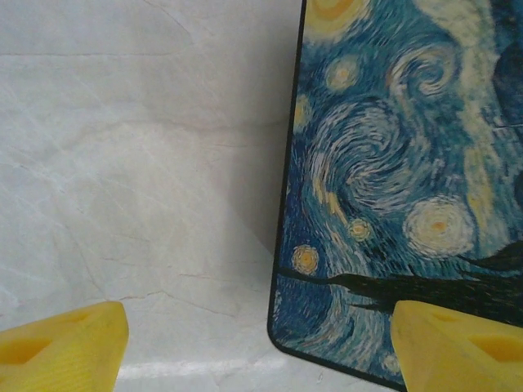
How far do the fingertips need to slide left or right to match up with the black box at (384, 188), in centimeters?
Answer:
right: 6.7 centimeters
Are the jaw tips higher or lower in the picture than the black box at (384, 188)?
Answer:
lower
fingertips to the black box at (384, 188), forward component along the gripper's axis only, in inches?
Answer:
about 3.4 inches
